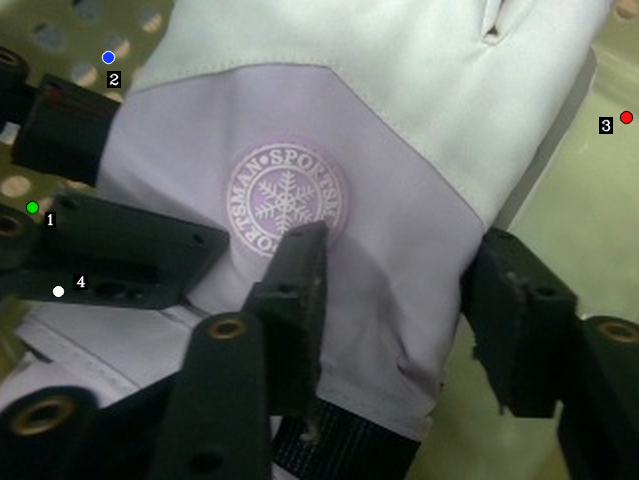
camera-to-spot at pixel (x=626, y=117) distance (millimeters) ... 167
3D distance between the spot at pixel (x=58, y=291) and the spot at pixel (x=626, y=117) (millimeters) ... 200
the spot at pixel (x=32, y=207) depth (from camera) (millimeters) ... 165
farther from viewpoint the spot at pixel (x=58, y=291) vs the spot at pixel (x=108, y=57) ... spot at pixel (x=108, y=57)
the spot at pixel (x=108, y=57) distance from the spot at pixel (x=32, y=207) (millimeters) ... 61
